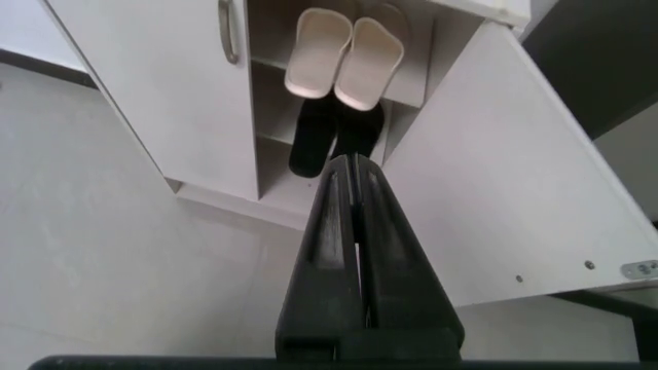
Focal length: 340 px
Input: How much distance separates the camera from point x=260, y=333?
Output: About 81.0 cm from the camera.
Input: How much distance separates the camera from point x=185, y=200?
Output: About 91.7 cm from the camera.
